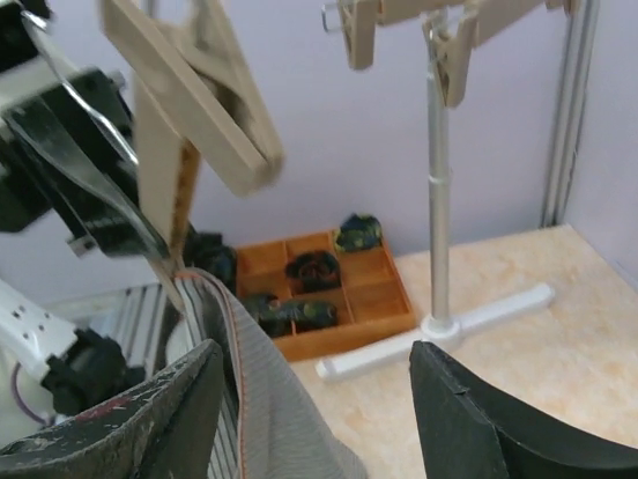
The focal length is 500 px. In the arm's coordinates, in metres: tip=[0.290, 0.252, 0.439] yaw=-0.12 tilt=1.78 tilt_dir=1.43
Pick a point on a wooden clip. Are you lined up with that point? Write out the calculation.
Wooden clip: pixel (213, 110)
Where the gripper would land if it went straight down: below the picture
Offset right in the picture ≈ -0.024 m
Offset up in the picture ≈ 0.031 m
Picture right, in the arm's axes = (cos(yaw), sin(yaw)) = (cos(-0.12), sin(-0.12)) = (0.993, -0.120)
Picture up, in the arm's axes = (-sin(yaw), cos(yaw)) = (0.120, 0.993)
Move = offset right × picture right + offset up × picture up = -0.024 × (0.993, -0.120) + 0.031 × (0.120, 0.993) = (-0.020, 0.034) m
Target = tip + move = (0.290, 0.252) + (-0.020, 0.034) = (0.270, 0.286) m
Distance to move = √((-0.020)² + 0.034²) = 0.039 m
Lined up (within 0.02 m)? 0.039 ≥ 0.02, so no
